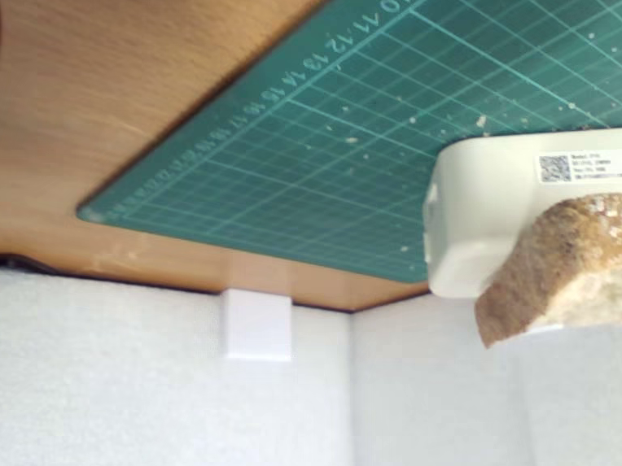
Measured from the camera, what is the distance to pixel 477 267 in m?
0.318

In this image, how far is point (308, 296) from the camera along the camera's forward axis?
0.620m

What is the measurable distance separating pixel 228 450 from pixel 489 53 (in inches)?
17.35

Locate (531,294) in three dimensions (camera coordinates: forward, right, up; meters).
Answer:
(0.267, 0.099, -0.028)

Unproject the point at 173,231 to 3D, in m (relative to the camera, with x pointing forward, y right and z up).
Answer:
(0.425, -0.096, 0.001)

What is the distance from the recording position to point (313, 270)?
1.753ft

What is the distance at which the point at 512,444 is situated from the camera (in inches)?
20.11

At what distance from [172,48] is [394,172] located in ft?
0.494

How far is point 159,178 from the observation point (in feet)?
1.134

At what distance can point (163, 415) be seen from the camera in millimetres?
526

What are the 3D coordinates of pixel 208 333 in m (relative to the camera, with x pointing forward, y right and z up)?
(0.573, -0.098, -0.096)

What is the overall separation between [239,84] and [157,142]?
0.072m

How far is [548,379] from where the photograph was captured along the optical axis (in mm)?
494

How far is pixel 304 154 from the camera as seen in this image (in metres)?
0.323

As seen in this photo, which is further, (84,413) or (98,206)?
(84,413)

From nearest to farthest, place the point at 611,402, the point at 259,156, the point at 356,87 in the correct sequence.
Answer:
the point at 356,87, the point at 259,156, the point at 611,402

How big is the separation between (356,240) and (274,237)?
0.205 feet

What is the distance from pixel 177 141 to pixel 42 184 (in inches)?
4.08

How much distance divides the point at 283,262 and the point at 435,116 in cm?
24.4

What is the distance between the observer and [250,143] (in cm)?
31.0

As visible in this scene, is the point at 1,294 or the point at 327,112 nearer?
the point at 327,112

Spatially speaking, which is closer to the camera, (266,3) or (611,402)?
(266,3)

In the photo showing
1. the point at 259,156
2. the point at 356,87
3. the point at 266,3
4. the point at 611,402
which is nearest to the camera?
the point at 266,3
